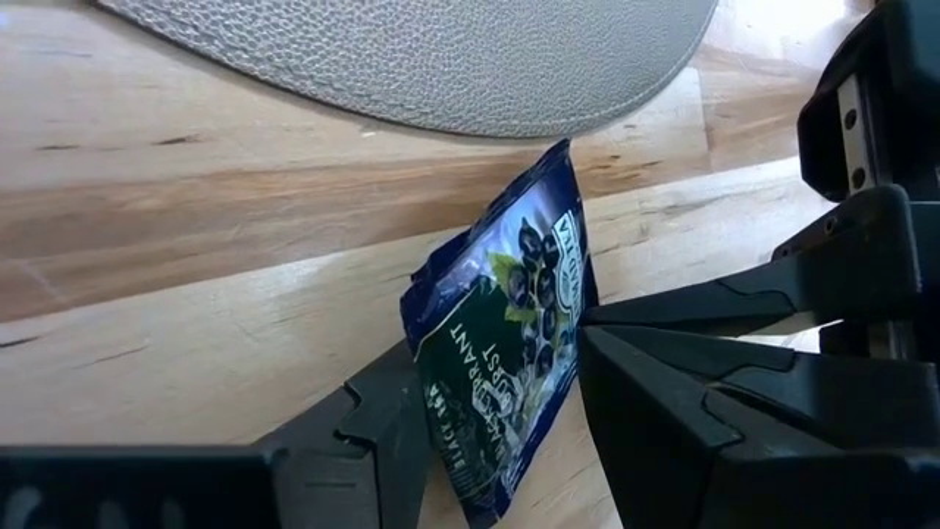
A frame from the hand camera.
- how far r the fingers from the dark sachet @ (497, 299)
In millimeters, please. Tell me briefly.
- Right now, the dark sachet @ (497, 299) is 14 mm from the gripper tips.
